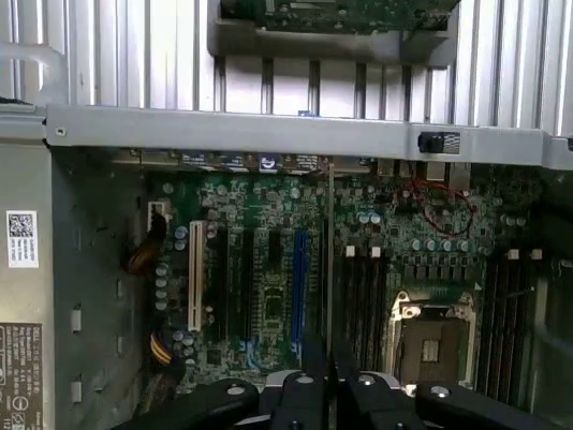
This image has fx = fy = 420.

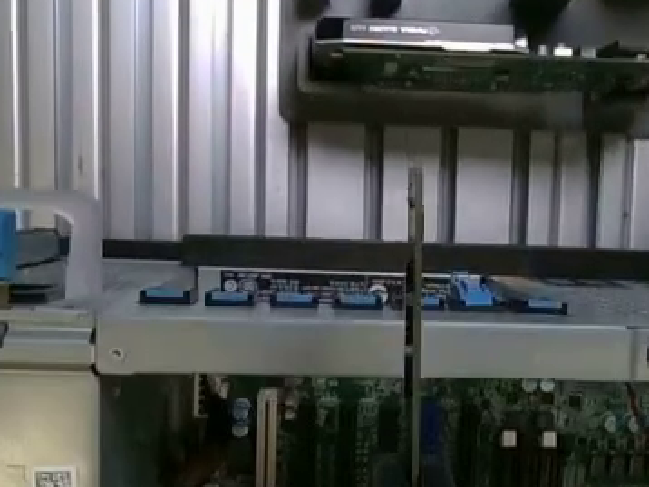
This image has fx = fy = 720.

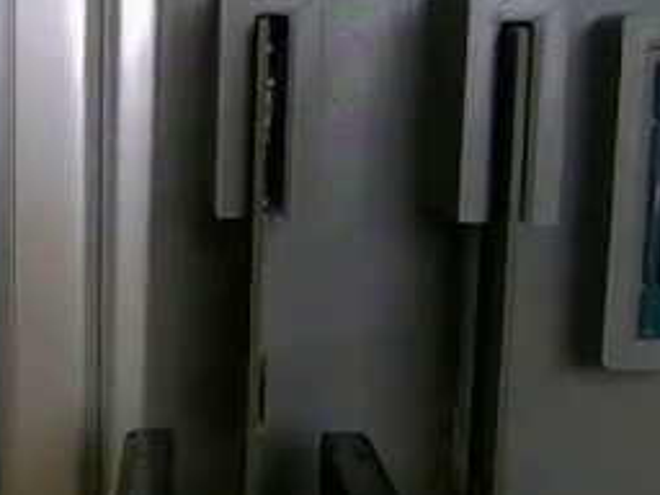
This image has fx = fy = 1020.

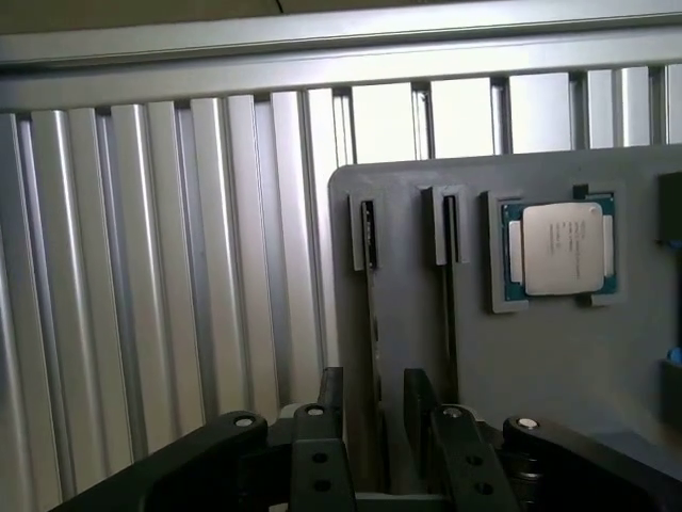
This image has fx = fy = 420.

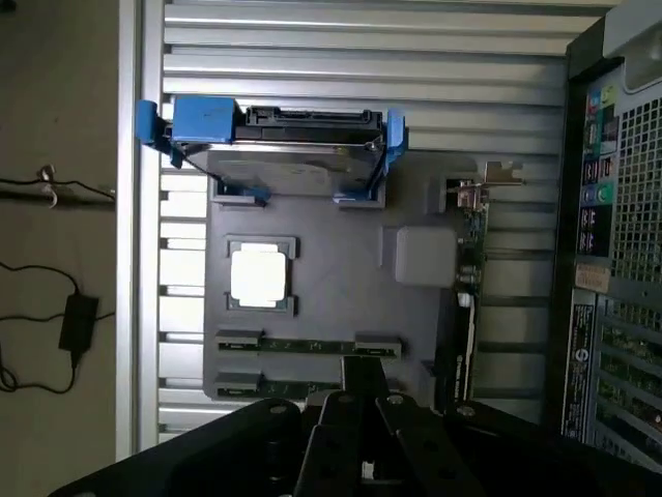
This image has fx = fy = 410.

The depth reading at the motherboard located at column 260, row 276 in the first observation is 34.3 cm.
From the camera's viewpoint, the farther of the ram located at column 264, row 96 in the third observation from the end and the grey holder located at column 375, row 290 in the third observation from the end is the grey holder.
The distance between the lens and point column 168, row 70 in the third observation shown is 17.0 cm.
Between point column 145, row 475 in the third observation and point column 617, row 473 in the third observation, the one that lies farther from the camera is point column 617, row 473 in the third observation.
